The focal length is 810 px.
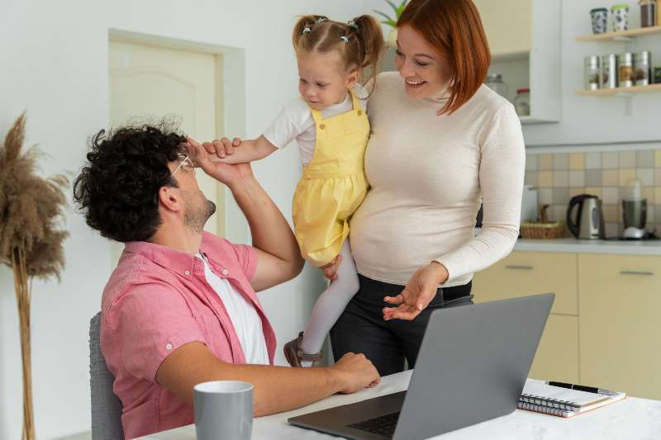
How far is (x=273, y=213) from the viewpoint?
1.90 meters

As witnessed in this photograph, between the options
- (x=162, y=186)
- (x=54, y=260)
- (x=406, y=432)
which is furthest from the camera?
(x=54, y=260)

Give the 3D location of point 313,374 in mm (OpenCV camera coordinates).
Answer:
(-28, 258, 1354)

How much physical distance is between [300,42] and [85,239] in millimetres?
1677

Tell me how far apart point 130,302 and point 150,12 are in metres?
2.36

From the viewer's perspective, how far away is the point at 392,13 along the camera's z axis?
4672mm

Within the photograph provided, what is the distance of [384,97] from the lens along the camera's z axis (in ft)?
6.31

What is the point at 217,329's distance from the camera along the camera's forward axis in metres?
1.52

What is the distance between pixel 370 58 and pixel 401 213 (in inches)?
17.1

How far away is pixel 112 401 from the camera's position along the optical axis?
4.78 feet

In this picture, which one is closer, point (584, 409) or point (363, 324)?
point (584, 409)

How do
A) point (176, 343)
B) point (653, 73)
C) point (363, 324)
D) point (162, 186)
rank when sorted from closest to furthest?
1. point (176, 343)
2. point (162, 186)
3. point (363, 324)
4. point (653, 73)

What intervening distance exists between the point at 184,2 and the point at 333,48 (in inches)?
73.0

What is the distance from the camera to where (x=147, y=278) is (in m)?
1.42

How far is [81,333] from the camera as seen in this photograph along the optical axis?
3.28 metres

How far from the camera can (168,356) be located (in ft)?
4.30

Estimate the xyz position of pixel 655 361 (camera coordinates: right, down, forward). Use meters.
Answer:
(1.37, 0.60, 3.43)

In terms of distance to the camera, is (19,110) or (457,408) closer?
(457,408)

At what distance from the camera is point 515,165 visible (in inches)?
67.1

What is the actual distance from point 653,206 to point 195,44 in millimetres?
2332

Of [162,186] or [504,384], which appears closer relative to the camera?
[504,384]

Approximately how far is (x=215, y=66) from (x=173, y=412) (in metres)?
2.81

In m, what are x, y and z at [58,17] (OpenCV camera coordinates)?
(-1.06, -0.79, 3.15)
